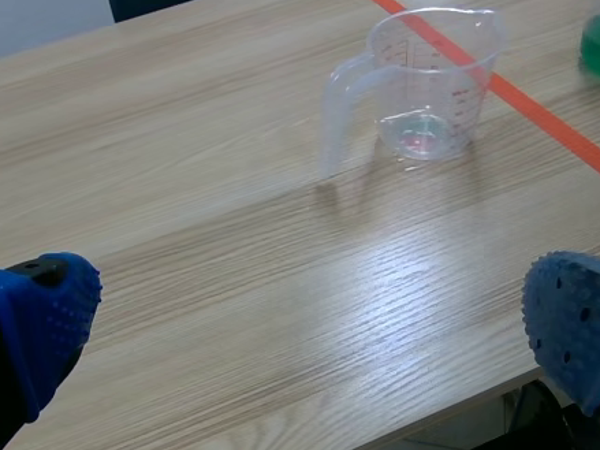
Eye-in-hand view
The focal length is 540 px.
Q1. Range to the spot at pixel [138, 32]? Round it. Write numbers in words.
A1. Sixty-four centimetres.

Q2. The spot at pixel [171, 345] is how far from the camera? Round it. Write numbers in words.
A2. Thirty-three centimetres.

Q3. Could you work out the distance between the spot at pixel [280, 285] and the spot at pixel [207, 405]? Round it. Write numbers in words.
A3. Nine centimetres.

Q4. What's the distance to the spot at pixel [436, 301] from the camera position? Round it. Write numbers in words.
A4. Thirty-three centimetres.

Q5. What is the depth value of the spot at pixel [123, 386]? Round it. Write numbers in words.
A5. Thirty-one centimetres.

Q6. Compute the depth of the spot at pixel [280, 285] in camera coordinates. Round it. Write numbers in words.
A6. Thirty-five centimetres.

